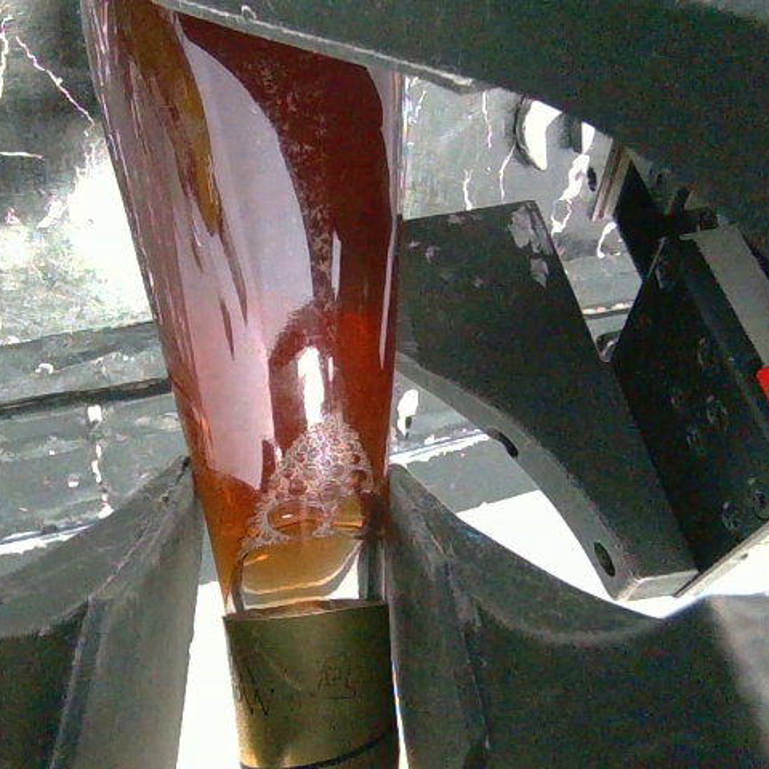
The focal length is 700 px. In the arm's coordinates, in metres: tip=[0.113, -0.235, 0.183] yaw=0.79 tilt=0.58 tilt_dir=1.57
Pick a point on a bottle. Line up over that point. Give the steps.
Bottle: pixel (250, 120)
Spot straight below the gripper: (290, 473)
Offset right in the picture ≈ -0.005 m
Offset up in the picture ≈ 0.071 m
Picture right, in the arm's axes = (cos(yaw), sin(yaw)) = (cos(0.79), sin(0.79)) = (0.704, 0.710)
Picture up, in the arm's axes = (-sin(yaw), cos(yaw)) = (-0.710, 0.704)
Move = offset right * picture right + offset up * picture up = -0.005 * (0.704, 0.710) + 0.071 * (-0.710, 0.704) = (-0.054, 0.046) m
Goal = tip + move = (0.113, -0.235) + (-0.054, 0.046) = (0.059, -0.189) m
Length of the move = sqrt((-0.054)^2 + 0.046^2) = 0.071 m
Lined up before moving (within 0.02 m)? 0.071 >= 0.02, so no
